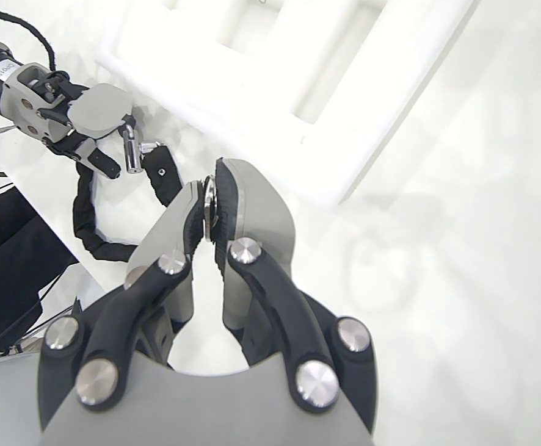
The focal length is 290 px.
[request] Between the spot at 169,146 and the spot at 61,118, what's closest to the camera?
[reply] the spot at 61,118
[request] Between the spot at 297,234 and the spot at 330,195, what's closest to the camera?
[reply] the spot at 330,195
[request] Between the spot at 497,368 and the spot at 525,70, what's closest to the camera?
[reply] the spot at 525,70
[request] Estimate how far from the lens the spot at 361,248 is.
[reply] 0.264m
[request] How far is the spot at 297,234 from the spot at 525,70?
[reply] 0.205m
